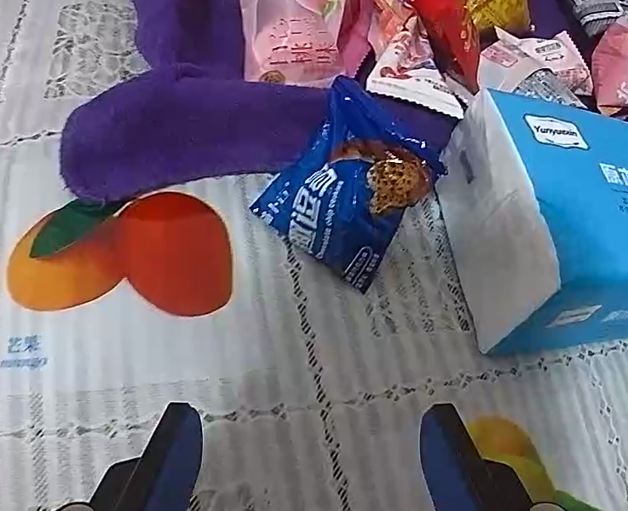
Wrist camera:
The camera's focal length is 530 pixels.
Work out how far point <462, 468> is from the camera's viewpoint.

8.9cm

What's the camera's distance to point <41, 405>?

14.4cm

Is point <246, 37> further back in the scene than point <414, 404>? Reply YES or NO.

YES

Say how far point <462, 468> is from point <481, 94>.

14.9cm

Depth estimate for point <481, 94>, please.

19.0cm

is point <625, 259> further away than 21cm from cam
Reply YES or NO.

NO

